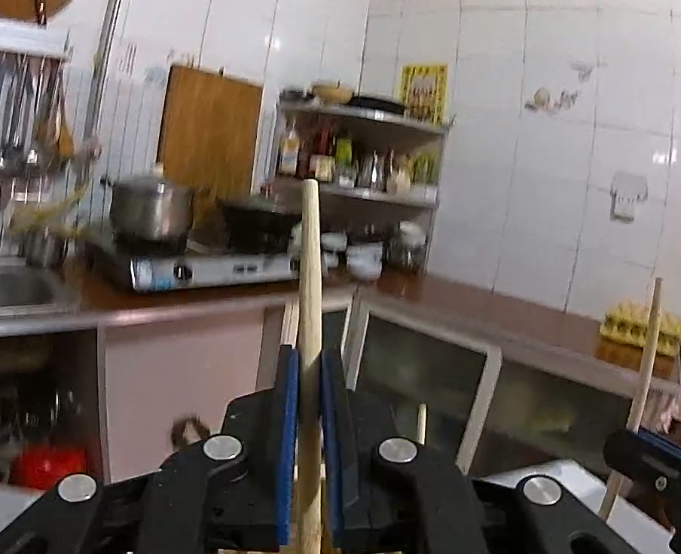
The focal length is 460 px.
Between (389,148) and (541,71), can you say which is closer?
(541,71)

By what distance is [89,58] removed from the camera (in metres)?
1.214

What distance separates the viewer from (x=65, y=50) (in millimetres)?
1092

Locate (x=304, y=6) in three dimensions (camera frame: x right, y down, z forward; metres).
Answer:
(-0.146, -1.215, 1.844)

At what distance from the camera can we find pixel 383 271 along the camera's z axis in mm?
1945

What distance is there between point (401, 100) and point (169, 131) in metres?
1.127

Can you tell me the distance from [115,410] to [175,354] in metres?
0.221

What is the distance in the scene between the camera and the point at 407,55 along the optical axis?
2059 mm

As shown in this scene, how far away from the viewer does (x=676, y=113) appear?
4.355 feet

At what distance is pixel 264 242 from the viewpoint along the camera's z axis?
4.898 feet

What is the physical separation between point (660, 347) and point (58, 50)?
2.060m

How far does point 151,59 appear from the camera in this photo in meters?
1.386

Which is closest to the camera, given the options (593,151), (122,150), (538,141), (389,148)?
(122,150)

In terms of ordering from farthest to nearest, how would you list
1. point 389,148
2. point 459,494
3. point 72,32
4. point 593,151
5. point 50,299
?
1. point 389,148
2. point 593,151
3. point 72,32
4. point 50,299
5. point 459,494

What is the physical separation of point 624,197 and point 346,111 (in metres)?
1.153

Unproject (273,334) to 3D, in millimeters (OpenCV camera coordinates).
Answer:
(-201, 175, 1404)

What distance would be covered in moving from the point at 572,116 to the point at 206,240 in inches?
57.62

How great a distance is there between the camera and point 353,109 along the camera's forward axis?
1.793 metres

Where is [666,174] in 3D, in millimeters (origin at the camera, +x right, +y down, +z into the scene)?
(1220, -351, 1391)

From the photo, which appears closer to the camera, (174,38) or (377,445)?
(377,445)

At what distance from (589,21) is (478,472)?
1.752 metres

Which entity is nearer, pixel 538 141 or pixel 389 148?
pixel 538 141

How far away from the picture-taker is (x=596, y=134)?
5.098 ft
